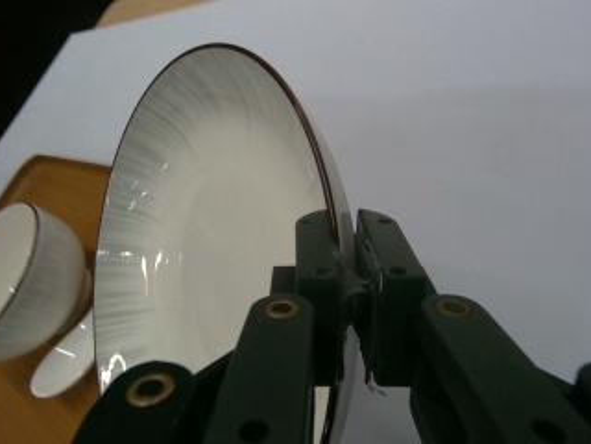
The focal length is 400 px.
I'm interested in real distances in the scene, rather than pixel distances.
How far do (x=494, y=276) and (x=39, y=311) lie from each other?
274mm

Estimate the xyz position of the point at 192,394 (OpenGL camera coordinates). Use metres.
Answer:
(-0.014, -0.024, -0.056)

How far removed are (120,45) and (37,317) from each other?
0.408 meters

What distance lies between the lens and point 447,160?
0.707ft

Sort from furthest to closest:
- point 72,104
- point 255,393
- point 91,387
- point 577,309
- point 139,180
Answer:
point 72,104 → point 91,387 → point 139,180 → point 577,309 → point 255,393

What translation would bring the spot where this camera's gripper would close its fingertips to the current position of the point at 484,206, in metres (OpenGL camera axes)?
(0.081, 0.014, -0.082)

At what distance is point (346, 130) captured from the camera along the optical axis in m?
0.264

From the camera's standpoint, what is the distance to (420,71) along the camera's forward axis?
0.830 feet

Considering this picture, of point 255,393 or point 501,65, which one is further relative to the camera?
point 501,65

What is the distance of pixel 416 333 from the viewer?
0.072m

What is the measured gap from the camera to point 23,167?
497 mm

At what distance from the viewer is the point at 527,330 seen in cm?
16.3

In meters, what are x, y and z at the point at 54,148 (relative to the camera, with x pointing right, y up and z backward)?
(-0.296, 0.090, -0.502)

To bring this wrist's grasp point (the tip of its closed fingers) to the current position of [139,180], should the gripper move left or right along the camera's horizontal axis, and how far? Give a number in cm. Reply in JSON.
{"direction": "left", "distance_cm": 9.8}

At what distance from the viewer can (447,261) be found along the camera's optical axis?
191 millimetres

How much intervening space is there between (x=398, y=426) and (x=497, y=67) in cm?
19.7

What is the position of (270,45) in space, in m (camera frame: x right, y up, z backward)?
(-0.022, 0.156, -0.354)

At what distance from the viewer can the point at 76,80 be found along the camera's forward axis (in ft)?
1.851

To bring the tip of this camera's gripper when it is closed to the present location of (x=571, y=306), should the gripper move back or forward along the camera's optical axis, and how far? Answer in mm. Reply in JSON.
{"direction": "forward", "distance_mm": 46}

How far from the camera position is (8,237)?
301mm

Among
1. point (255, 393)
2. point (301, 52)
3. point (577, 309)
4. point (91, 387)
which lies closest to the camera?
point (255, 393)

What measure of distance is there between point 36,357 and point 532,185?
14.62 inches

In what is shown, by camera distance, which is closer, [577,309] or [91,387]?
[577,309]

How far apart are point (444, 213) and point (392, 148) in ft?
0.182

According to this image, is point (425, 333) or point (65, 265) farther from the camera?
point (65, 265)

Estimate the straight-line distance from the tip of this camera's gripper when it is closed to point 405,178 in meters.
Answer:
0.126

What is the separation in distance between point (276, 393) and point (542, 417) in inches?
1.27
